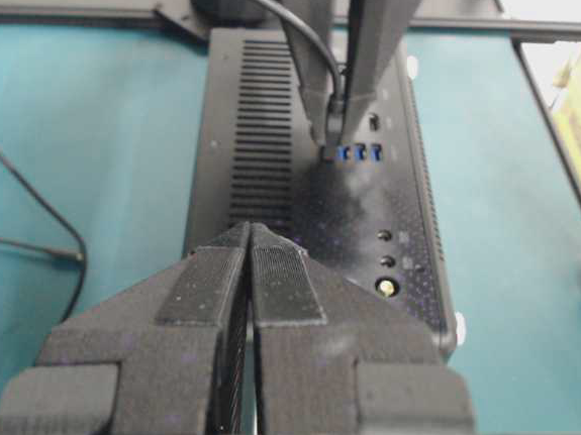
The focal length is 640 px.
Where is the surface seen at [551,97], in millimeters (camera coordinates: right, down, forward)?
(286, -132, 715)

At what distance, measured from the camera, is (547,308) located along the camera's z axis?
53.0cm

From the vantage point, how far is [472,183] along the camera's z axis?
61.4 cm

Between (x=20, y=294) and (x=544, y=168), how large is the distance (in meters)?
0.492

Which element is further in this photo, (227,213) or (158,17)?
(158,17)

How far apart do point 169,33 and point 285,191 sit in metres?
0.468

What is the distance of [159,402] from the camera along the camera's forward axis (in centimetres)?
7.7

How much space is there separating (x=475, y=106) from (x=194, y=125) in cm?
29.6

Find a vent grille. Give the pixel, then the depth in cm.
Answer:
(258, 110), 35.7 cm

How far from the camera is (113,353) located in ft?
0.277

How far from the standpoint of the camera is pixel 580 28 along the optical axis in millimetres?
791

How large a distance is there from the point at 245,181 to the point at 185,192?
26.3 cm

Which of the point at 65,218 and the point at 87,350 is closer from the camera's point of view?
the point at 87,350

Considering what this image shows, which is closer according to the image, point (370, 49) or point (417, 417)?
point (417, 417)

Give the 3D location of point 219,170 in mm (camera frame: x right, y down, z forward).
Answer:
(-36, -24, 326)

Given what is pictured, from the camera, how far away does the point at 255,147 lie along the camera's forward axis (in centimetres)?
33.8

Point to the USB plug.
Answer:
[333,150]

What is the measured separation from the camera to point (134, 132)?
0.618 meters

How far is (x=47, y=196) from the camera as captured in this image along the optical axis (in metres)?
0.559
